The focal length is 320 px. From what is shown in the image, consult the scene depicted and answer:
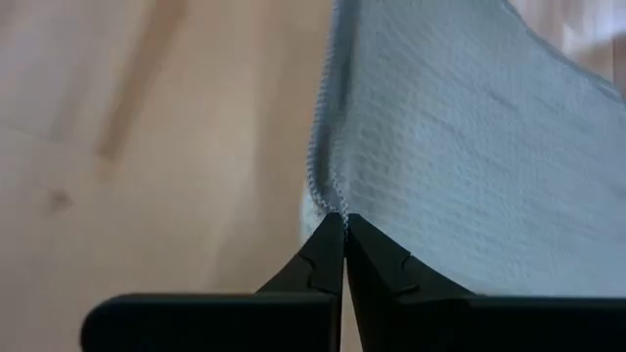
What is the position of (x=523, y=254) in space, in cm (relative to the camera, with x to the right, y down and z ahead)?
(13.2, 4.7, 19.9)

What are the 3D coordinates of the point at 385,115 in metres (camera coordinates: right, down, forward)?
(0.037, -0.033, 0.165)

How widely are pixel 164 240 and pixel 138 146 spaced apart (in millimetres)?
35

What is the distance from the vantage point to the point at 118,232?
106 mm

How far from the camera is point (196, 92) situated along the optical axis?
0.412 ft

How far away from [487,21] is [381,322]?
0.232 m

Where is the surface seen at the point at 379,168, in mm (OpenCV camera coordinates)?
(31, -6, 158)

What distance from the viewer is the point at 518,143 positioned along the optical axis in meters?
0.212

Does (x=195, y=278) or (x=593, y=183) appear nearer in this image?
(x=195, y=278)

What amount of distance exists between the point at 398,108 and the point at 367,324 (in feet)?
0.402

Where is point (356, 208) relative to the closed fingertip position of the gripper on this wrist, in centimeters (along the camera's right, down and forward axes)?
(0.9, -0.5, 3.9)

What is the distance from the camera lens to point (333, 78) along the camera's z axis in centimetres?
15.5

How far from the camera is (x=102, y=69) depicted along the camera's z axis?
0.112 meters

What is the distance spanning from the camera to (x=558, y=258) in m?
0.216

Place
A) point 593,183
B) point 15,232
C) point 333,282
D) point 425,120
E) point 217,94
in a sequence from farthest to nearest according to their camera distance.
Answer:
1. point 593,183
2. point 425,120
3. point 217,94
4. point 15,232
5. point 333,282

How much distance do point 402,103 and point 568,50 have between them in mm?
223

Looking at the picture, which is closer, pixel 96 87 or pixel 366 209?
pixel 96 87

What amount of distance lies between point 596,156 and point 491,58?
136 mm

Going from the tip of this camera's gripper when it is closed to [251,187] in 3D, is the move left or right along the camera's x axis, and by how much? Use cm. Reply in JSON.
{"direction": "left", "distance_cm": 3.6}

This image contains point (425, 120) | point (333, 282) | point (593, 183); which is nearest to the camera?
point (333, 282)

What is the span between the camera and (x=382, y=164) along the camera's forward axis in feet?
0.524

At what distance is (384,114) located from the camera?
16.5cm

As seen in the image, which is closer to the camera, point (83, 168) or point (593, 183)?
point (83, 168)

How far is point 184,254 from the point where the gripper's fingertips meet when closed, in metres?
0.058

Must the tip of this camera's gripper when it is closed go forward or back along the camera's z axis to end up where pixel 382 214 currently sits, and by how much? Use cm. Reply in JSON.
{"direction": "forward", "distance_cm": 4.6}

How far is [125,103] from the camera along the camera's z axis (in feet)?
0.372
